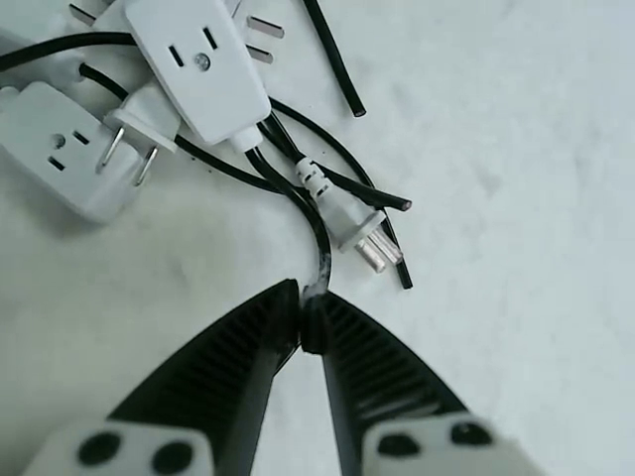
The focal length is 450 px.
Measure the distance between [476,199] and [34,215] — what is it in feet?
0.585

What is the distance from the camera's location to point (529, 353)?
19.0 cm

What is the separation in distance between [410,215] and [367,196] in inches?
1.27

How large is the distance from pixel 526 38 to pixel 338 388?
0.191m

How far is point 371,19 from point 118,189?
0.129 meters

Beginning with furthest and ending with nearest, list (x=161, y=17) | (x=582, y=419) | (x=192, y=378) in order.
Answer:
(x=582, y=419) → (x=161, y=17) → (x=192, y=378)

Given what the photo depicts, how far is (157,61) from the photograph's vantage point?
142 millimetres

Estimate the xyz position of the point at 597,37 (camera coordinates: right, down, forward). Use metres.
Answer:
(0.130, -0.096, 0.213)

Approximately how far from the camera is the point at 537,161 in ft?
0.661

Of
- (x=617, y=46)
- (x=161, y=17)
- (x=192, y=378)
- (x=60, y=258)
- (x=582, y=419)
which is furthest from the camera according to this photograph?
(x=617, y=46)

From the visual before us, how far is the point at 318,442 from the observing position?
0.174 meters

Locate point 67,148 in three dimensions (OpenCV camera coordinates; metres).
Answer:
(-0.089, -0.031, 0.155)

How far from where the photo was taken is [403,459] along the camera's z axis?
71 millimetres

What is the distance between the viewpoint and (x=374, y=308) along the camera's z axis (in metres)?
0.184

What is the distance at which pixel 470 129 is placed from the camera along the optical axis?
199mm

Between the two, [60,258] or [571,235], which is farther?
[571,235]

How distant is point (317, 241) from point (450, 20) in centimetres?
11.9

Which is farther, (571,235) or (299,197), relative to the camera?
(571,235)

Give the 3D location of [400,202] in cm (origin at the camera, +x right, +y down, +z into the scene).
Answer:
(2.6, -1.3, 15.6)

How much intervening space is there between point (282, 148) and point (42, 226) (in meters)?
0.096

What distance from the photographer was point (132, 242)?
0.174 m

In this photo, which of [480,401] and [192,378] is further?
[480,401]

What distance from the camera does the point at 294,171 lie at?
18.4 centimetres
